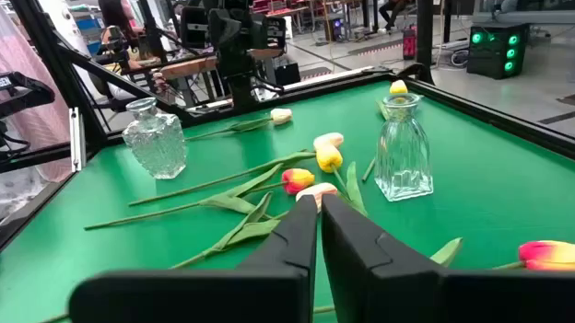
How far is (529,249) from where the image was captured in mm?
226

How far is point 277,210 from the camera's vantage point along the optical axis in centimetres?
36.6

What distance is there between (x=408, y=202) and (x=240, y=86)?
503mm

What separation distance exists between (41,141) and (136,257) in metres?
3.195

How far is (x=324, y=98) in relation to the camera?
2.360 feet

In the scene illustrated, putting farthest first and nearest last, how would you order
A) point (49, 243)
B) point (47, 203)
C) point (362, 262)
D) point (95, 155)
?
point (95, 155) > point (47, 203) > point (49, 243) > point (362, 262)

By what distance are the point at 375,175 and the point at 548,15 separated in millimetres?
3477

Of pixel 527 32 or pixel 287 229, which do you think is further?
pixel 527 32

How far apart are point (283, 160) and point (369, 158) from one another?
0.128 m

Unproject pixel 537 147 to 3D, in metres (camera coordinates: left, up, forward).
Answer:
(-0.324, 0.018, 0.384)

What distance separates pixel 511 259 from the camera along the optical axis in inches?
9.85

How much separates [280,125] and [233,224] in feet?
1.026

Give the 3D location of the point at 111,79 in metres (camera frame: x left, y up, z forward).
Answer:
(0.390, 0.182, 0.651)

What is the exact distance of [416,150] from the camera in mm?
319

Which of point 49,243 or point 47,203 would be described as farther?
point 47,203

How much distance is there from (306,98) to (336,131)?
0.229 m

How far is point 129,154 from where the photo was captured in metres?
0.642

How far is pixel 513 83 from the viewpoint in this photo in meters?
2.802

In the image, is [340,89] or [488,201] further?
[340,89]

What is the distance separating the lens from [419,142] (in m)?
0.316

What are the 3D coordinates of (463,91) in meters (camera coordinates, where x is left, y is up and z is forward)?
(-1.702, 0.676, 2.855)

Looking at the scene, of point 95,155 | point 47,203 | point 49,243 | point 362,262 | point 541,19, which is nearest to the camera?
point 362,262

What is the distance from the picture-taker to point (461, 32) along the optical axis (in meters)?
4.271
